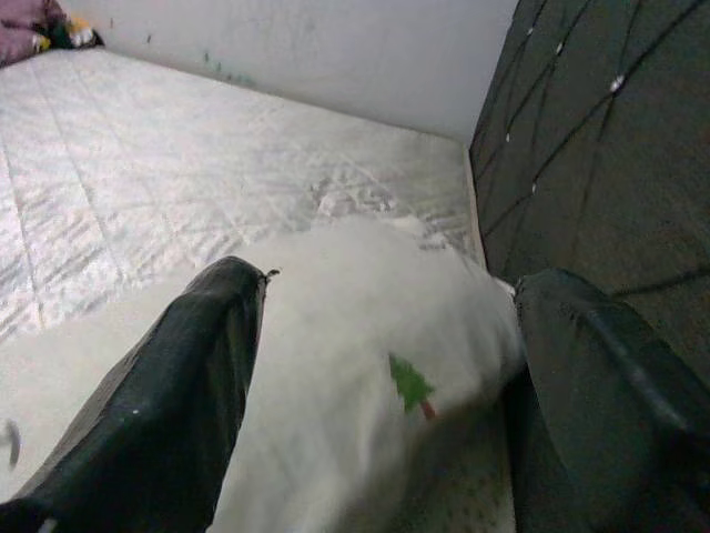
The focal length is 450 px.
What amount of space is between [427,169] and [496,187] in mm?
271

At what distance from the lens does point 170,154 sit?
90.8 cm

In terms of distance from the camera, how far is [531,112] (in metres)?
0.75

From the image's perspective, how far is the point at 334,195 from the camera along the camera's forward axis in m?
0.91

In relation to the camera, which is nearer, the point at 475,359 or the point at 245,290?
the point at 245,290

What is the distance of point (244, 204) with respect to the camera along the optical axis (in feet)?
2.66

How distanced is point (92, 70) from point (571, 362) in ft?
4.78

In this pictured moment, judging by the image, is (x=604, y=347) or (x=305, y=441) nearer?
(x=604, y=347)

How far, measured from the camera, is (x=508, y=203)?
29.26 inches

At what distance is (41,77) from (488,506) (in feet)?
4.29

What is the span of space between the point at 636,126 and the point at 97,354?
48.3 centimetres

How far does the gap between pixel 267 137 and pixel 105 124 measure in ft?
1.12

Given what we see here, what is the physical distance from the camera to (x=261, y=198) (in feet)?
2.76

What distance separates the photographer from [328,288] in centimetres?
40.7

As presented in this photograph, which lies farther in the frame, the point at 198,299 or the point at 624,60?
the point at 624,60

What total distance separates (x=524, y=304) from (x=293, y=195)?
0.80m

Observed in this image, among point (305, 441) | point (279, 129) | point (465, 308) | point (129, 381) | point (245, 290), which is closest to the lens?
point (129, 381)

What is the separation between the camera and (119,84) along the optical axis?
1.17m

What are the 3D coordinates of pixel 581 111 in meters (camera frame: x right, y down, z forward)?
(0.269, -0.179, 0.539)

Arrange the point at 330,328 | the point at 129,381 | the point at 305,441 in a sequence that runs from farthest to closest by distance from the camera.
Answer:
1. the point at 330,328
2. the point at 305,441
3. the point at 129,381

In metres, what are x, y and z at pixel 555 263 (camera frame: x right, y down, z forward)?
(0.221, 0.002, 0.501)

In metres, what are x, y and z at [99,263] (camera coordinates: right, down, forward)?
(-0.347, 0.002, 0.615)

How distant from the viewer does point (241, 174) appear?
2.948 feet
